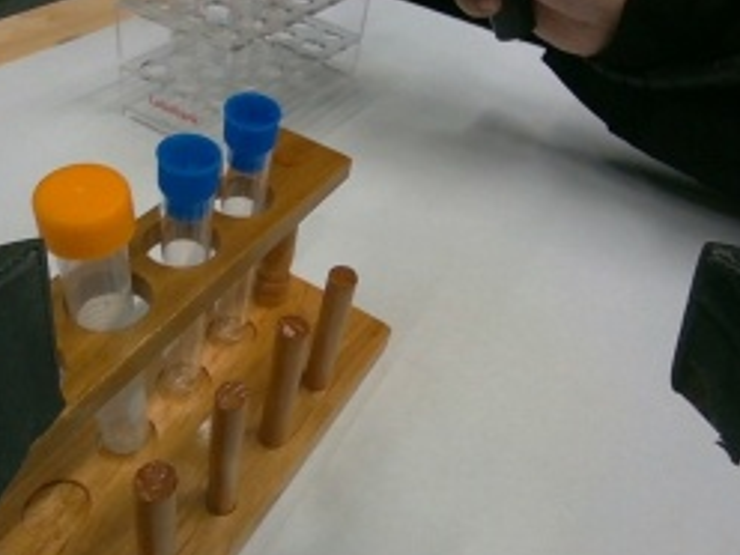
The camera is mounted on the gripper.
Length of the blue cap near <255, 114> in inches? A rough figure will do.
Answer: 1 inch
